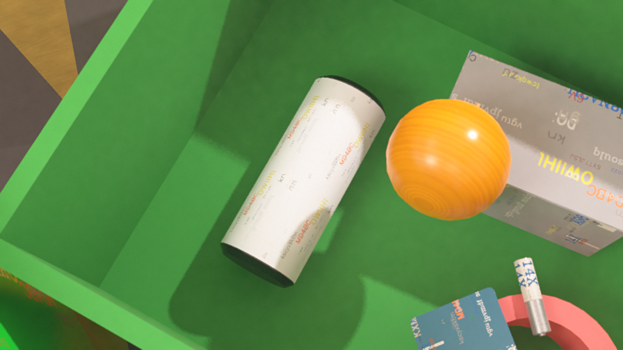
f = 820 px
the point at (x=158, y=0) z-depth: 417 millimeters.
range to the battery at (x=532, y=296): 473 millimeters.
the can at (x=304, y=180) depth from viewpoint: 502 millimeters.
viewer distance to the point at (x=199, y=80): 530 millimeters.
